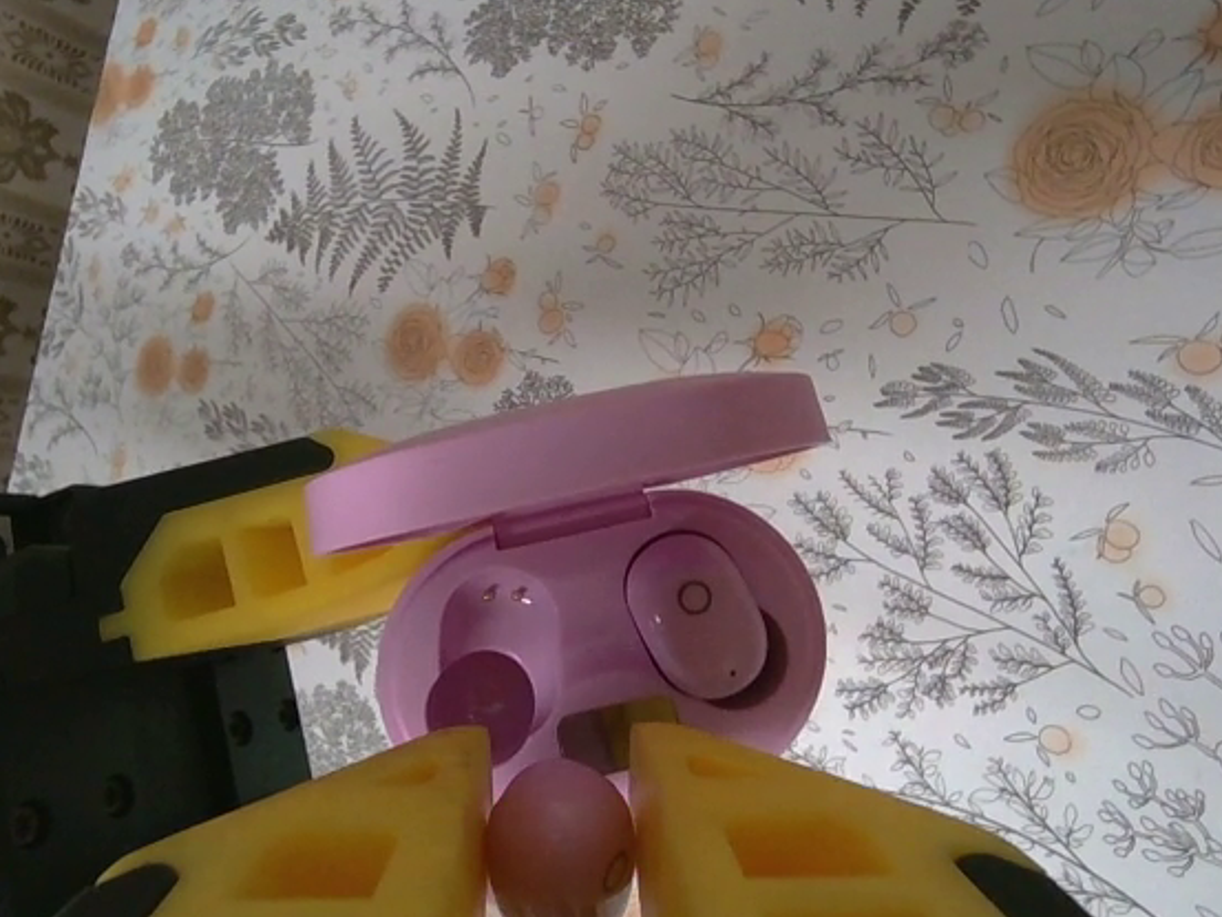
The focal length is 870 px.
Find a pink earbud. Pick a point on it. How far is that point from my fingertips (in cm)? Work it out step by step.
Where the fingertips would meet: at (561, 763), depth: about 9.3 cm
Pink earbud: at (699, 617), depth: about 10.9 cm
Ahead = object depth - fingertip depth = 10.9 - 9.3 = 1.6 cm
Right of the fingertips: about 1.8 cm
Down from the fingertips: about -1.2 cm
Total distance = sqrt(ahead^2 + right^2 + down^2) = sqrt(1.6^2 + 1.8^2 + (-1.2)^2) = 2.7 cm
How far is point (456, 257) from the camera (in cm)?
42.9
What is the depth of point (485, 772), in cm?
8.4
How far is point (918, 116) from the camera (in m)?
0.32
